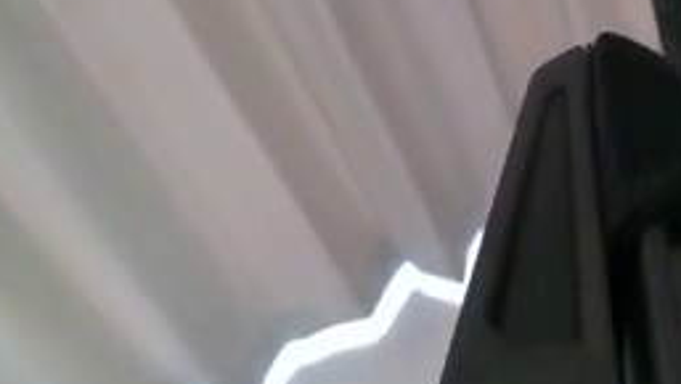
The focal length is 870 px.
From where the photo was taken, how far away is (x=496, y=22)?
1.427 meters

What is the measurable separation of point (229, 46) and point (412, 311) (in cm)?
57.5

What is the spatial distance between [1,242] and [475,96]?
73.3cm

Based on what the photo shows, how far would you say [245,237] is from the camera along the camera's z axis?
1452 mm

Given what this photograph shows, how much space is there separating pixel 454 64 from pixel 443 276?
39.2cm

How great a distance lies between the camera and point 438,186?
1.539m

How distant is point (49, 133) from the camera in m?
1.230

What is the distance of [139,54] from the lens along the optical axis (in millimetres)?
1221

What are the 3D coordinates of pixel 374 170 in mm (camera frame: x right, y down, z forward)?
(59, -36, 1472)

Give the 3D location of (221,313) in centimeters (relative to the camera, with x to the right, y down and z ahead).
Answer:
(-18.5, 19.4, 149.3)

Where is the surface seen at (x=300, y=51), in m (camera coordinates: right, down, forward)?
(-0.058, -0.210, 1.308)

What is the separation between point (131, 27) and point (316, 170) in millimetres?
381

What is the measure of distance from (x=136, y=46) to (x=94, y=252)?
323 mm

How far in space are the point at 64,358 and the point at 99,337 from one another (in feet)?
0.177

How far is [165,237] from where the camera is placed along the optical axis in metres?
1.383

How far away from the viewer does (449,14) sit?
137.1cm

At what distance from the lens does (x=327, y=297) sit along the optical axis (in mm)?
1579

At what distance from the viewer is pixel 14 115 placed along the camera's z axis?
1.202m

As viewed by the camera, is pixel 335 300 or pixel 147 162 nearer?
pixel 147 162
